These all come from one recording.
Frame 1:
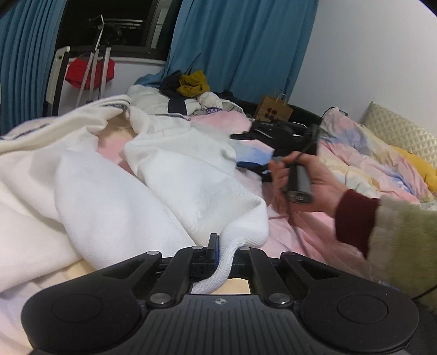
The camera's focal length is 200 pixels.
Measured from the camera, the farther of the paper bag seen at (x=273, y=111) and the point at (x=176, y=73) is the paper bag seen at (x=273, y=111).
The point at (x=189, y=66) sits 1.45 m from the camera.
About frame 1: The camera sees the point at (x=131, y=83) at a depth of 1.44 m.
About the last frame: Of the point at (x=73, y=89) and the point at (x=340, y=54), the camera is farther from the point at (x=340, y=54).
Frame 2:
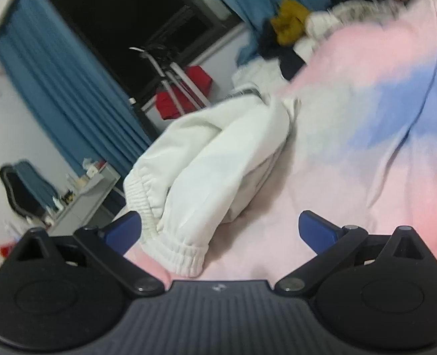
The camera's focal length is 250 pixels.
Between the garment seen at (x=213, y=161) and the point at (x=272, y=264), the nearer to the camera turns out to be the point at (x=272, y=264).
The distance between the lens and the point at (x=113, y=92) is 1.63 m.
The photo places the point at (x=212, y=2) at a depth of 1.44 m.
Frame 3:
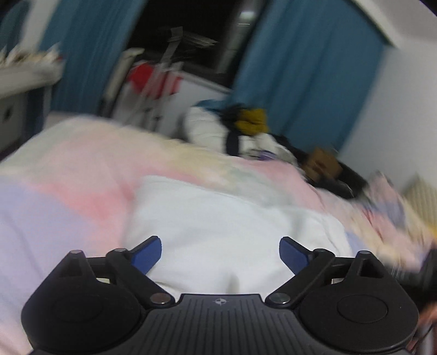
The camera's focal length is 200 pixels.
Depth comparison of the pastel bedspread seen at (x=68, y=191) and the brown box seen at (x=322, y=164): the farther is the brown box.
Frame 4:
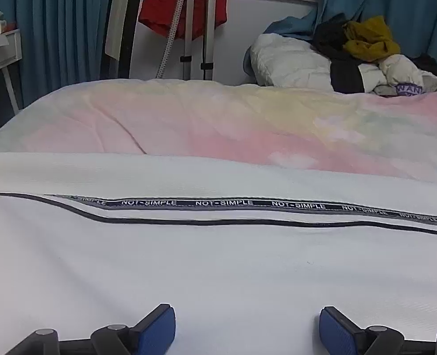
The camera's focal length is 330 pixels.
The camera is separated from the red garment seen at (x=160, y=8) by 1.39 m.
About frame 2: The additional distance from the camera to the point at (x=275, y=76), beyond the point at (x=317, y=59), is 0.55 m.
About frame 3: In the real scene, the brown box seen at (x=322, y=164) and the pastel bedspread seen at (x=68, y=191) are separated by 1.82 m, point to point.
